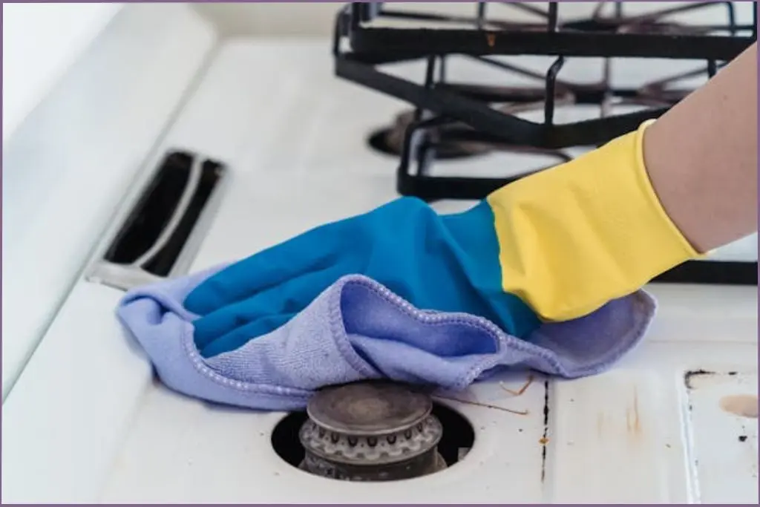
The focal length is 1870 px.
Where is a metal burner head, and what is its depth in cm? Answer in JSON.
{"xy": [370, 433], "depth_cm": 93.7}
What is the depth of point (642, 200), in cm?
96.2
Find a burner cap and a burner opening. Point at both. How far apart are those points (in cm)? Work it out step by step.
Burner cap: pixel (369, 409), depth ≈ 95.9 cm
Burner opening: pixel (446, 445), depth ≈ 96.9 cm
Offset across the image ≈ 4.5 cm
Depth offset = 96.9 - 95.9 = 1.0 cm
Total distance = √(offset across the image² + depth offset²) = √(4.5² + 1.0²) = 4.6 cm
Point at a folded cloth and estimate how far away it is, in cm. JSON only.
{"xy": [368, 344], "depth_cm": 97.1}
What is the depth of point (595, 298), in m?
0.994
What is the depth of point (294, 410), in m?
0.991
